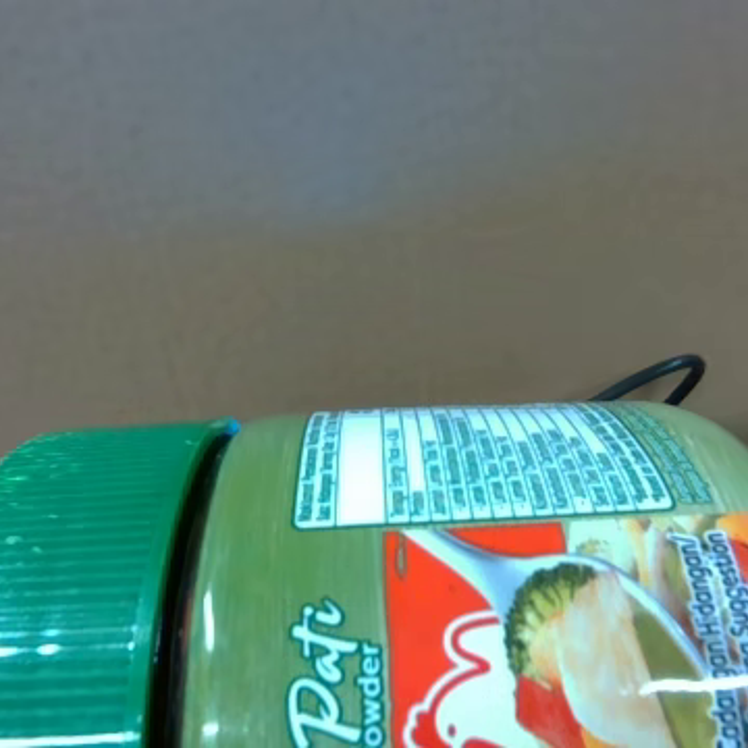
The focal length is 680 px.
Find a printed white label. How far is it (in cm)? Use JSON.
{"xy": [404, 466], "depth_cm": 7.5}
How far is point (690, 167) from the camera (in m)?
0.230
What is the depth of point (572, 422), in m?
0.082
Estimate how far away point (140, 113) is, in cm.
19.4
